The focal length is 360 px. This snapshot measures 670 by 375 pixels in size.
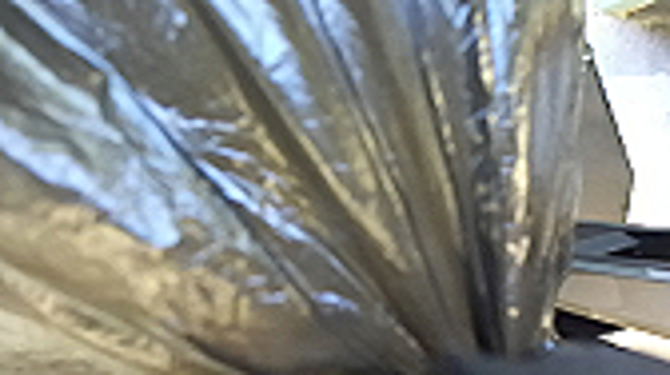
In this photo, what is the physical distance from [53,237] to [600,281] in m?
0.28

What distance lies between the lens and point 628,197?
60.8 centimetres

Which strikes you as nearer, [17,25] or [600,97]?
[17,25]

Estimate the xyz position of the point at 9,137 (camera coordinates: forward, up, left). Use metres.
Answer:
(0.083, 0.012, 0.075)

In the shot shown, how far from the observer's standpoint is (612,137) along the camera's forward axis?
58.4cm

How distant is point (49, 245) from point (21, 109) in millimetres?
33

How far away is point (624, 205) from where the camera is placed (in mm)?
597

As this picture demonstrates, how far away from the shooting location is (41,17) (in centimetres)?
8.4

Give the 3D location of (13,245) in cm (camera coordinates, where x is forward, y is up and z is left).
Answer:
(8.8, -1.4, 7.8)

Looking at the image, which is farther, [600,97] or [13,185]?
[600,97]

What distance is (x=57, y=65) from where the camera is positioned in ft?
0.28

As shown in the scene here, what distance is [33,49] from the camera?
8.4cm

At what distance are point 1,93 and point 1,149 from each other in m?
0.01

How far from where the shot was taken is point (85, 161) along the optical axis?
9.0 centimetres

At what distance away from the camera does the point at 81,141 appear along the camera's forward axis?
3.53 inches

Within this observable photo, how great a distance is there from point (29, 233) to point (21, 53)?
0.04 m
